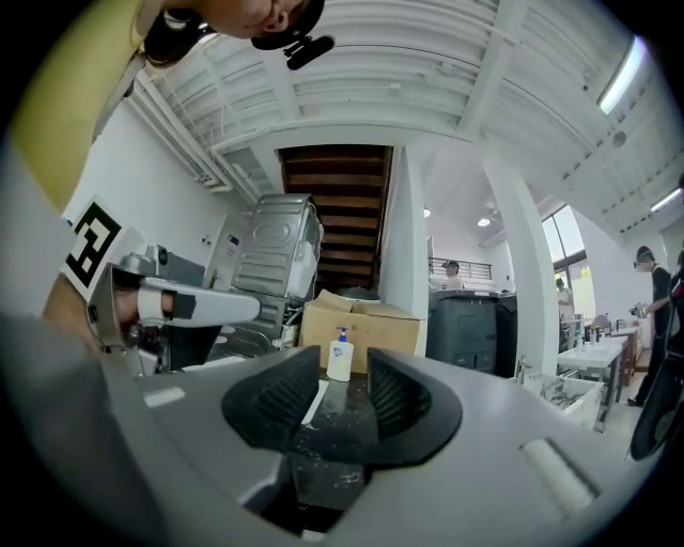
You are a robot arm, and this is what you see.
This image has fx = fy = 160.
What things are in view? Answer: A pump bottle, a cardboard box, black gripper fingers, a black-and-white marker, large bins and several people are in view.
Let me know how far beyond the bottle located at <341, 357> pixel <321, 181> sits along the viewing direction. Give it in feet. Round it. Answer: 4
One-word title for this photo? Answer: Workshop
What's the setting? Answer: A white-walled indoor workshop-like space
